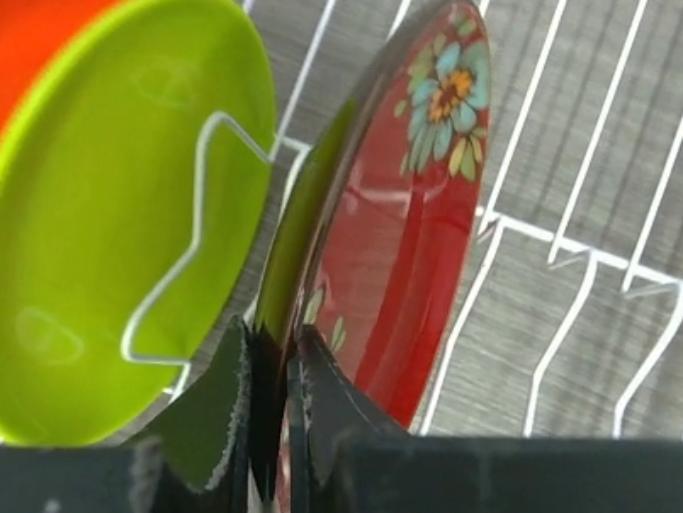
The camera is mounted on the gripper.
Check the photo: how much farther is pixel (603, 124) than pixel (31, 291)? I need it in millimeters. 124
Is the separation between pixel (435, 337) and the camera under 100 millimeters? No
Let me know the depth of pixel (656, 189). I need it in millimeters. 291
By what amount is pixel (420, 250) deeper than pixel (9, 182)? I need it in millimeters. 80
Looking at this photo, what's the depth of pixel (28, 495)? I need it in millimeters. 32
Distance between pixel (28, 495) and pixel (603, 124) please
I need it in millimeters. 298
